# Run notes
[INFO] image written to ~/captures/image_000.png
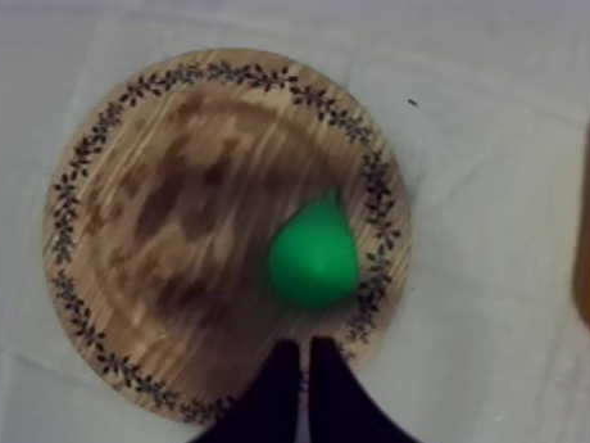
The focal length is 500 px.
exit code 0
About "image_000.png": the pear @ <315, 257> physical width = 62 millimeters
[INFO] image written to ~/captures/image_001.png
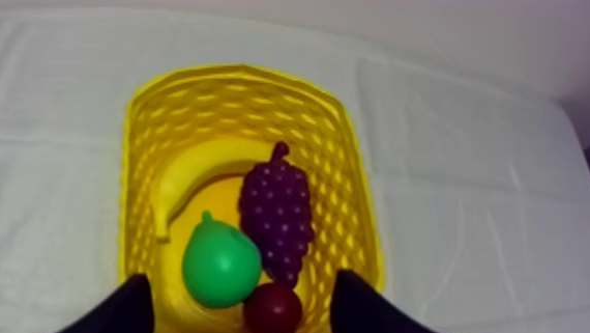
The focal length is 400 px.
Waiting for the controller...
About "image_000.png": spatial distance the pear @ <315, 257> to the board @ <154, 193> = 152 millimeters
